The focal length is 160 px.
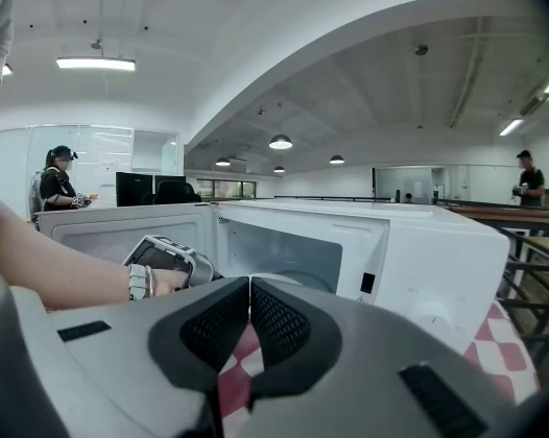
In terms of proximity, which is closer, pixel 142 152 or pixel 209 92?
pixel 209 92

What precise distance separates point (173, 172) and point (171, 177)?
1874mm

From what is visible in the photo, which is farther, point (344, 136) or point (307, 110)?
point (344, 136)

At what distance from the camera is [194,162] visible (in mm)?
4910

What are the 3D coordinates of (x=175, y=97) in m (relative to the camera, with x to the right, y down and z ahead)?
(-2.077, -2.620, 2.397)

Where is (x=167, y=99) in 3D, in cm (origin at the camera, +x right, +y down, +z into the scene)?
(-221.2, -251.8, 229.8)

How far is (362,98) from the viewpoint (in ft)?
10.025

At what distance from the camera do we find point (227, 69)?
1575 mm

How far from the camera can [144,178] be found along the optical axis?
3.878 feet

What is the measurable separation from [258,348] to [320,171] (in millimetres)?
6836

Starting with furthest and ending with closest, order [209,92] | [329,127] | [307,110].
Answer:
[329,127]
[307,110]
[209,92]

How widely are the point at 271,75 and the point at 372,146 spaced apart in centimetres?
516.9

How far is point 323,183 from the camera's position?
644.0 cm

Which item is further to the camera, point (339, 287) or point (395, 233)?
point (339, 287)

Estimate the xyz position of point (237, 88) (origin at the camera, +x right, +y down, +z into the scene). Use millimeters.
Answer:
(-387, -1491, 1404)

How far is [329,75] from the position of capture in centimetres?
236.9

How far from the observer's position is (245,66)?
1.280 m

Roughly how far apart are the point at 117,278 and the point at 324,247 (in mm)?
469

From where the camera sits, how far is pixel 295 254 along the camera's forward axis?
0.536m

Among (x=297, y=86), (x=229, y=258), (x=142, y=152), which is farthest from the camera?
(x=297, y=86)

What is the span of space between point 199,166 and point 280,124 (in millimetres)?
3186

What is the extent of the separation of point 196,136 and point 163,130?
0.870m

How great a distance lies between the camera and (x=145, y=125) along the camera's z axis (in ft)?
7.140
